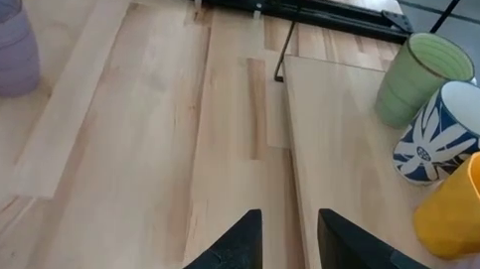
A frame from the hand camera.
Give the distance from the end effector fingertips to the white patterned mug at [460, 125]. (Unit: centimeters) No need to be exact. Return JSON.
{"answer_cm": 28}
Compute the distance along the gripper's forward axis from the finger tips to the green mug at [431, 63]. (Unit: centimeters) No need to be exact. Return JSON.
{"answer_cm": 31}
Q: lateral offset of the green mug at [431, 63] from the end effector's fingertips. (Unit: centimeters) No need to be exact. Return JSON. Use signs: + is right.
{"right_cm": 19}
